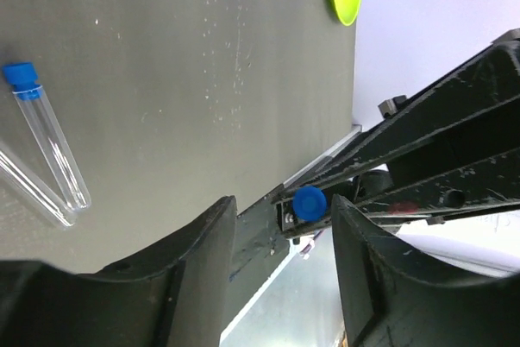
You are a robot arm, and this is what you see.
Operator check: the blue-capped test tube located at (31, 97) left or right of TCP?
left
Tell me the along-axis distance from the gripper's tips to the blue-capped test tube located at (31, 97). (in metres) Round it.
0.05 m
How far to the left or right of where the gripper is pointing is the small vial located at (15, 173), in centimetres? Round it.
left by 14 cm
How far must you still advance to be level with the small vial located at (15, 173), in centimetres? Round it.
2 cm
